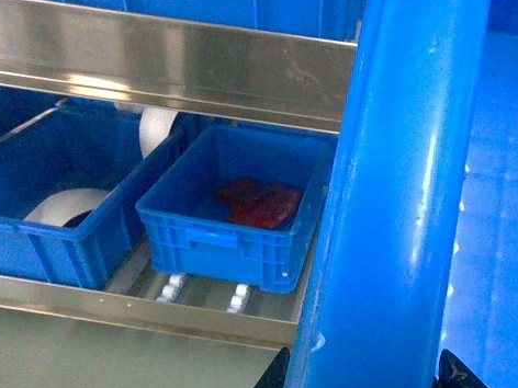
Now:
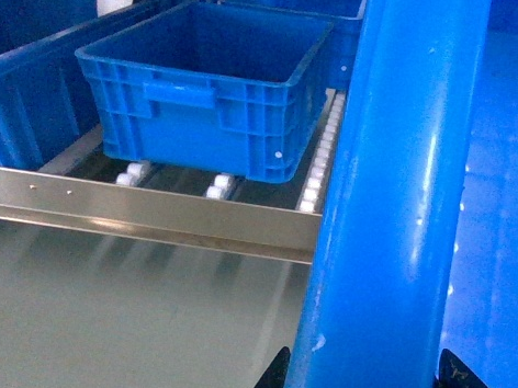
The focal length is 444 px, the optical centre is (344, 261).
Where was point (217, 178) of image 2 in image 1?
[238, 287]
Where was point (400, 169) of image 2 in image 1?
moved
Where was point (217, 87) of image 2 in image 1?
[240, 233]
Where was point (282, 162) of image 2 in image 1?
[288, 279]
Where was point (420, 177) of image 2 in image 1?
moved
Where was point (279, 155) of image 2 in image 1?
[285, 274]
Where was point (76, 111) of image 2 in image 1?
[130, 234]
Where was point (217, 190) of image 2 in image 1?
[239, 298]
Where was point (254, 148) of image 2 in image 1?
[266, 271]
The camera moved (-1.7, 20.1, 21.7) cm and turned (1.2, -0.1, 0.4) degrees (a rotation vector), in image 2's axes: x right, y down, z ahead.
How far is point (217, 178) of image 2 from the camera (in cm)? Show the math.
Match in image 1: (238, 287)
Lens distortion: small
Corrected for the turn = (238, 287) rotated by (-1.2, 0.1, -0.4) degrees = (239, 297)
Disparity in y = 297 - 178 = 119 px
Pixels from centre = 297 - 261 = 36 px
Depth = (focal length · move down - pixels from centre · move ahead) / disparity = (444 · 20.1 - 36 · 21.7) / 119 = (8924.4 - 781.2) / 119 = 8143.2 / 119 = 68.4 cm
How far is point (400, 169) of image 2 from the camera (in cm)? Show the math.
Match in image 1: it moved, so can't triangulate
Depth ≈ 7.0 cm
